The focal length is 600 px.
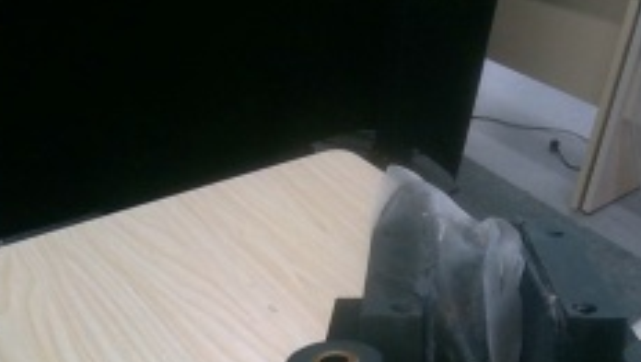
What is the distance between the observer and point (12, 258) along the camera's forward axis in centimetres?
50.6

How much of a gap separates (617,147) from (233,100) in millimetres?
1124

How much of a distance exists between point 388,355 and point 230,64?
1059mm

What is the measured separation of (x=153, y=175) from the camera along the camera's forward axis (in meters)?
1.097

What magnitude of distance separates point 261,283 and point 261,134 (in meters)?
0.734

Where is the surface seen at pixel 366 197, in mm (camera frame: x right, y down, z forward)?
(46, 17, 587)

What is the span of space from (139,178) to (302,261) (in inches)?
25.70

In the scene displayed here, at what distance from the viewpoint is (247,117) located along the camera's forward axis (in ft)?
3.804

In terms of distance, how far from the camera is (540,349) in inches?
3.05

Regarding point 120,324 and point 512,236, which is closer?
point 512,236

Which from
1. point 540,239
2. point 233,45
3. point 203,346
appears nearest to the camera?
point 540,239

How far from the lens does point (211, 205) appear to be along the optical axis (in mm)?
572

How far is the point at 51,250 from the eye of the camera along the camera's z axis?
515mm

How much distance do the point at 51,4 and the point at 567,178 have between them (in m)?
1.524

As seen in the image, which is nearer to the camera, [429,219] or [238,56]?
[429,219]

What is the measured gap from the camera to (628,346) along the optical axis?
0.069 meters

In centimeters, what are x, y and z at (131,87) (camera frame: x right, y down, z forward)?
(-29.3, -14.6, 101.4)

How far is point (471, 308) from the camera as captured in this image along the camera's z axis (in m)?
0.087

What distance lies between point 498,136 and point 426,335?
212.0 centimetres

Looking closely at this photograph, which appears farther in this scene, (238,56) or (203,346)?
(238,56)

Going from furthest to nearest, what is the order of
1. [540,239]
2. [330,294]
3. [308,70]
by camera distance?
[308,70]
[330,294]
[540,239]

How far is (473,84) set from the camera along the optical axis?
146.9 cm

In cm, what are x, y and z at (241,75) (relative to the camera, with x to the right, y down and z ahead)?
(-13.5, -18.5, 111.9)
